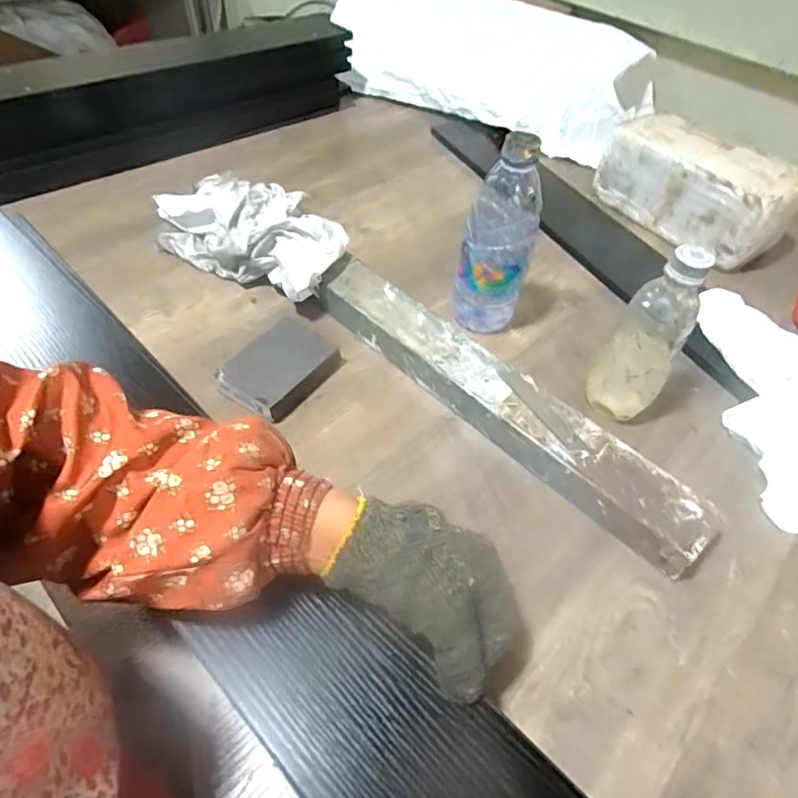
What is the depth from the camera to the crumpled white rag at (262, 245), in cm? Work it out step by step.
Opposite edges: (152, 197), (340, 259)
Actual span parallel to the image plane ≈ 21.7 cm
Span in the image = √((340 - 152)² + (259 - 197)²) = 198 px
Focal length ≈ 550 px
Distance = focal length · actual span / span in the image = 550 · 21.7 / 198 = 60.3 cm
